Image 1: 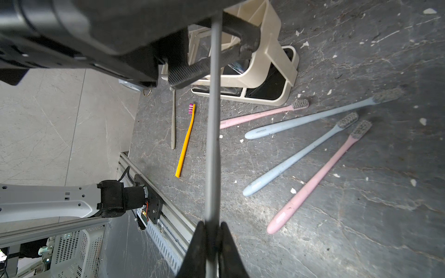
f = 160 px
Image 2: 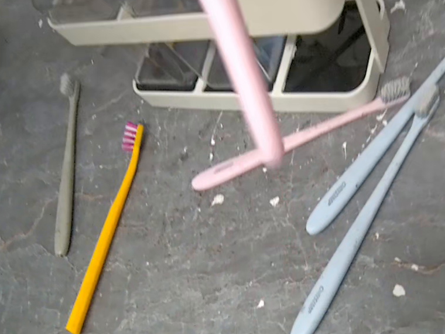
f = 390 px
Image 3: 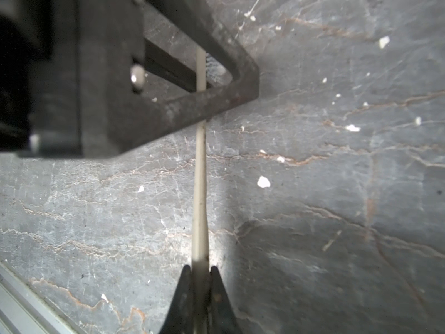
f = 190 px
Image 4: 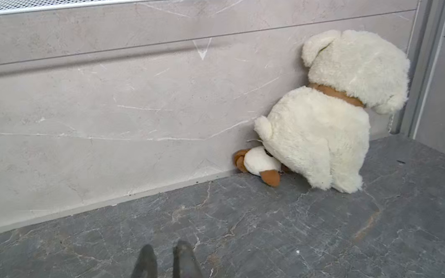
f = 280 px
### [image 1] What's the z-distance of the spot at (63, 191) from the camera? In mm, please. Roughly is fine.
335mm.

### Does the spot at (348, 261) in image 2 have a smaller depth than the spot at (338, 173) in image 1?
No.

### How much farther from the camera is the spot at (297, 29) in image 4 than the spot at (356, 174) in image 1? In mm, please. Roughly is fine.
313mm.

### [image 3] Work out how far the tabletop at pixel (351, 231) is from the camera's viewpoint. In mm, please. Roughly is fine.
106mm.

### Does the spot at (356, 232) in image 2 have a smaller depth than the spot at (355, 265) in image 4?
Yes.

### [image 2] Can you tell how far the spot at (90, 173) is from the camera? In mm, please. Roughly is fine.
426mm.

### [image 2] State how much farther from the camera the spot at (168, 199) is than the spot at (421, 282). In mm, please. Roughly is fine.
144mm.

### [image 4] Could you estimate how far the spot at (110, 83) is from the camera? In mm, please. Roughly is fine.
390mm.

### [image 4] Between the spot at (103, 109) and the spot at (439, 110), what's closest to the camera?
The spot at (103, 109).

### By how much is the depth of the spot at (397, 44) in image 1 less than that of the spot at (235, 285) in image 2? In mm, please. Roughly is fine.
117mm.

